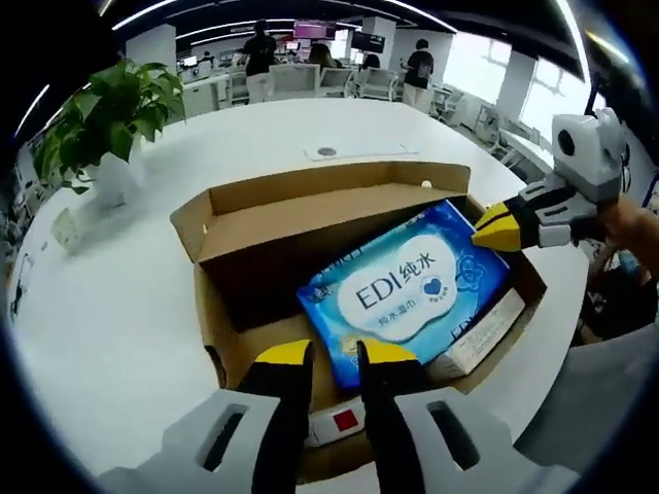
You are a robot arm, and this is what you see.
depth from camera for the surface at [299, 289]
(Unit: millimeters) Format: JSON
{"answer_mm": 182}

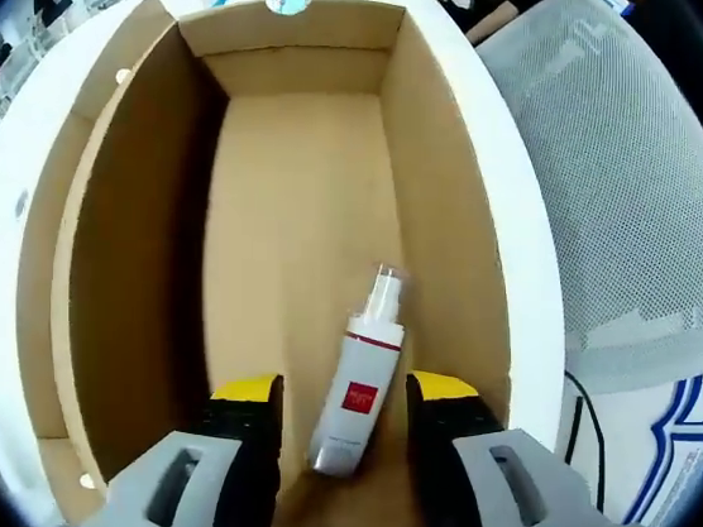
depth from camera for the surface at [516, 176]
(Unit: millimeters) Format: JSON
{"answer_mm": 203}

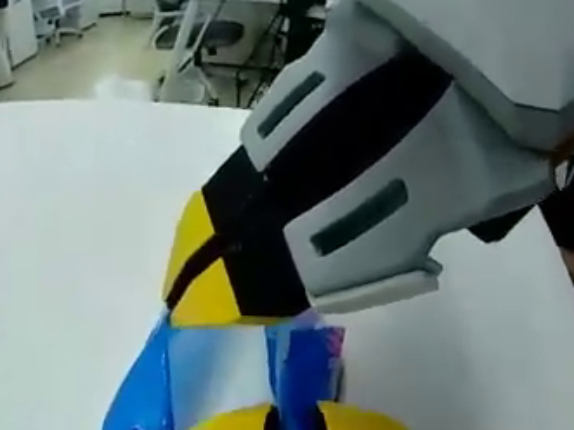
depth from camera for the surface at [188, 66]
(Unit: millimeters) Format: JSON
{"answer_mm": 1873}

